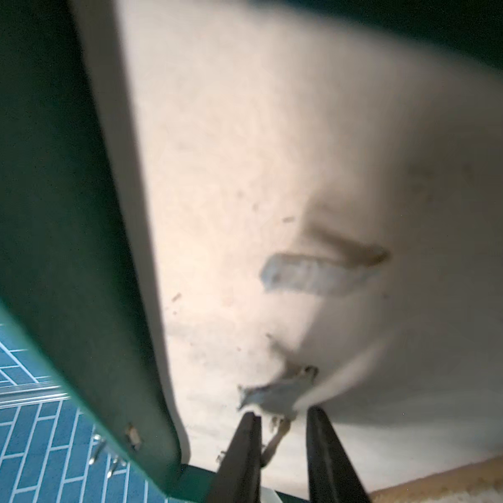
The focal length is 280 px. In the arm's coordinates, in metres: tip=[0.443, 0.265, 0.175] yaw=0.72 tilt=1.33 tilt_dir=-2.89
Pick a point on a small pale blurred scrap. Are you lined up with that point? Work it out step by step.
Small pale blurred scrap: pixel (280, 394)
Spot straight below the gripper: (279, 422)
Gap right in the image ≈ 0.008 m
Gap up in the image ≈ 0.013 m
Image right, in the arm's axes = (cos(yaw), sin(yaw)) = (cos(0.72), sin(0.72)) = (0.752, 0.659)
Image up, in the arm's axes = (-sin(yaw), cos(yaw)) = (-0.659, 0.752)
Move = gap right * image right + gap up * image up = 0.008 * (0.752, 0.659) + 0.013 * (-0.659, 0.752) = (-0.003, 0.015) m
Goal = tip + move = (0.443, 0.265) + (-0.003, 0.015) = (0.440, 0.280) m
Length of the move = sqrt((-0.003)^2 + 0.015^2) = 0.015 m
Lined up (within 0.02 m)? 0.015 < 0.02, so yes
